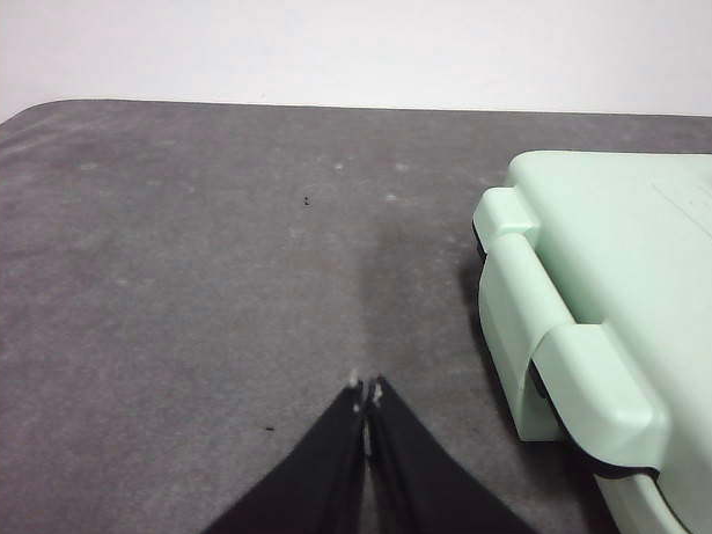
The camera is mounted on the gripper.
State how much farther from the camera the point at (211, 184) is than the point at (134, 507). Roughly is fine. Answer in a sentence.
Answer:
It's 26cm farther away.
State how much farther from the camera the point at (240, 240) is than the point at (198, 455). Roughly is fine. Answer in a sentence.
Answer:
It's 16cm farther away.
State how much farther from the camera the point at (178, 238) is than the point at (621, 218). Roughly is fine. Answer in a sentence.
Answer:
It's 14cm farther away.
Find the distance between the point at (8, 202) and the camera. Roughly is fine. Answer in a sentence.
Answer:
It's about 44cm away.
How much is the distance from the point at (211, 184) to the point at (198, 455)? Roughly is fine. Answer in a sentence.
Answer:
The distance is about 29cm.
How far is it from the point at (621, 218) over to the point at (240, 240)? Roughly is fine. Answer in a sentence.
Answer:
It's about 26cm.
